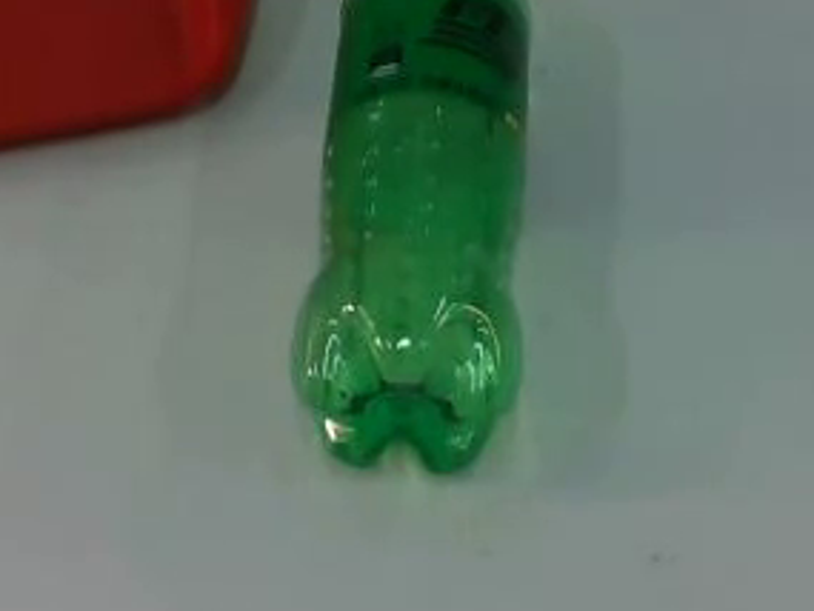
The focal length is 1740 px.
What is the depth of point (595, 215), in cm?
54.7
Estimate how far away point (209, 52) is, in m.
0.58
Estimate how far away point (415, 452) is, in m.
0.49
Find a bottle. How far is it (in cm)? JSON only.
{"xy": [409, 326], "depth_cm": 45.4}
